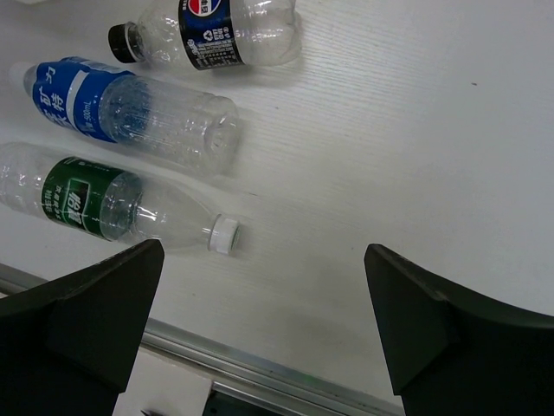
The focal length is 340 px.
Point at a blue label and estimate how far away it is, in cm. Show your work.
Pixel: (70, 86)
Edge pixels: (69, 128), (88, 60)
Apparent size = √((88 - 69)² + (128 - 60)²) = 71 px
Physical size ≈ 5.8 cm
Distance = focal length · physical size / apparent size = 340 · 5.8 / 71 = 27.8 cm
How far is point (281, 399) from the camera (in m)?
0.346
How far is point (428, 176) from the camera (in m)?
0.295
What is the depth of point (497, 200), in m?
0.289
